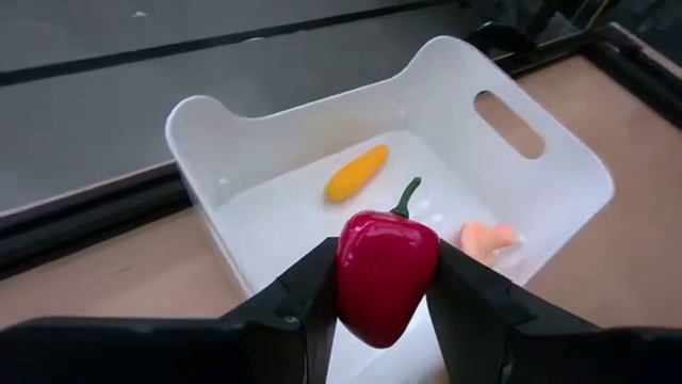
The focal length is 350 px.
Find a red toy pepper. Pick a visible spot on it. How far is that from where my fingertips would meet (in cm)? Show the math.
Where the fingertips would meet: pixel (376, 255), depth ≈ 11.0 cm
Red toy pepper: pixel (388, 274), depth ≈ 8.4 cm
Ahead = object depth - fingertip depth = 8.4 - 11.0 = -2.6 cm
Right of the fingertips ≈ 0.1 cm
Down from the fingertips ≈ 0.0 cm
Total distance = sqrt(ahead^2 + right^2 + down^2) = sqrt((-2.6)^2 + 0.1^2 + 0.0^2) = 2.6 cm
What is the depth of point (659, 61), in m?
0.473
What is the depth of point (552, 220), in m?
0.210
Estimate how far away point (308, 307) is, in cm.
6.6
